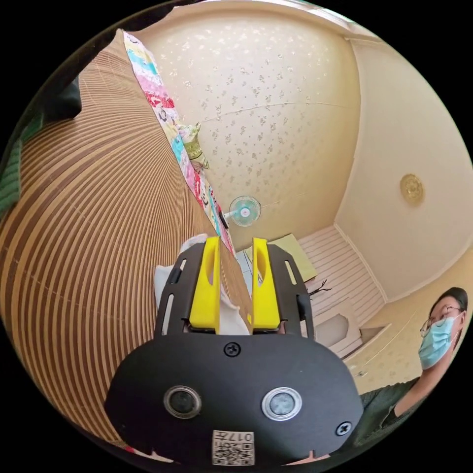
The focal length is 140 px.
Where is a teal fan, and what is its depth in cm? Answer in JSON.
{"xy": [244, 210], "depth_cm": 195.5}
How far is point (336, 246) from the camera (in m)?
3.172
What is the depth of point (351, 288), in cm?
249.4
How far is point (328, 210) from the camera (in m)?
2.989
